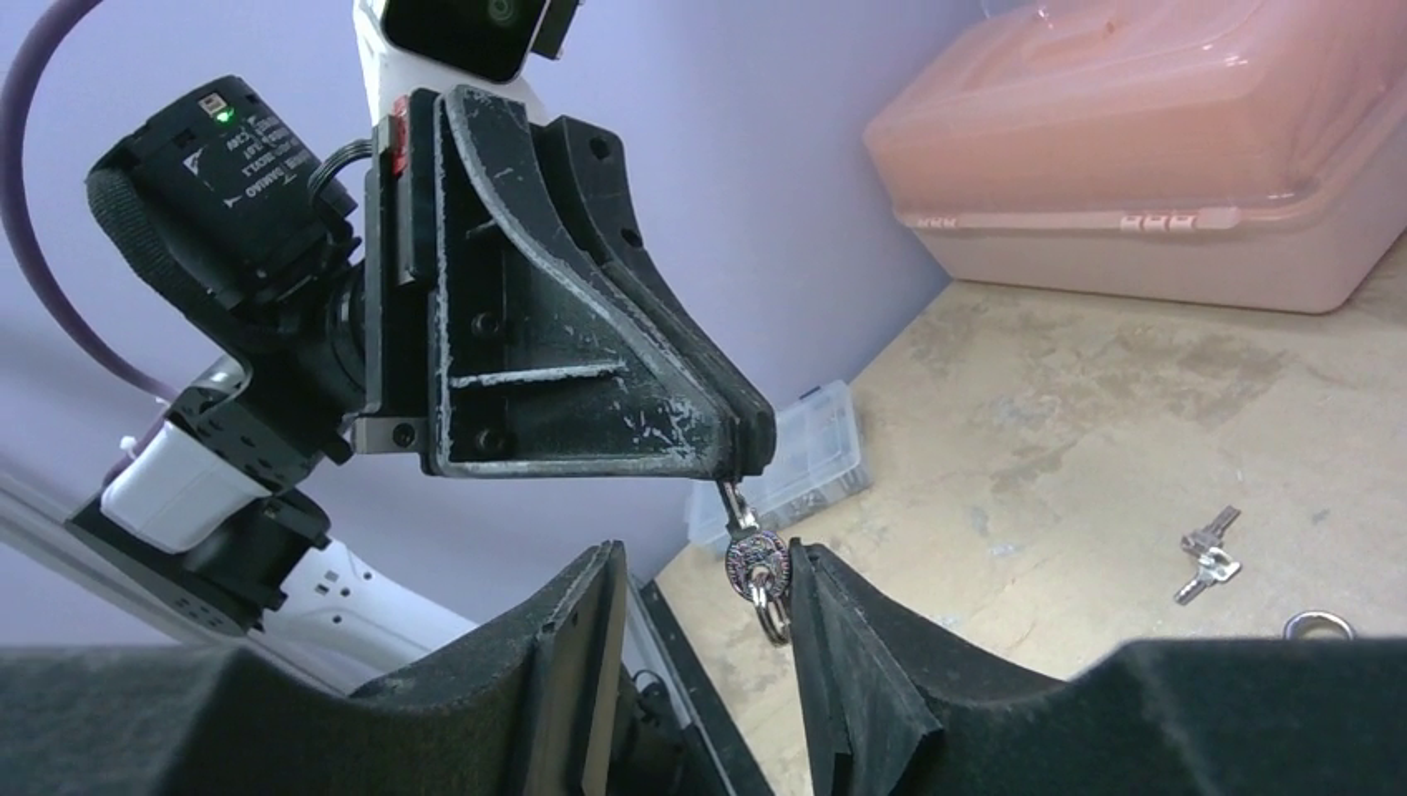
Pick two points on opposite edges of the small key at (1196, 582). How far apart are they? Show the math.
Physical size ~ 4.2 cm
Edges: (1175, 601), (1229, 556)
Size in pixels = sqrt((1229 - 1175)**2 + (601 - 556)**2) = 70 px
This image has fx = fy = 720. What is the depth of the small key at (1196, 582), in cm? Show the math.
Depth = focal length * physical size / size in pixels = 720 * 4.2 / 70 = 43.2 cm
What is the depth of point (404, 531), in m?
0.767
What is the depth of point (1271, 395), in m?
0.489
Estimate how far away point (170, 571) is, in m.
0.416
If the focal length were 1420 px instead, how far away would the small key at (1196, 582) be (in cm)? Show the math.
Depth = focal length * physical size / size in pixels = 1420 * 4.2 / 70 = 85.2 cm
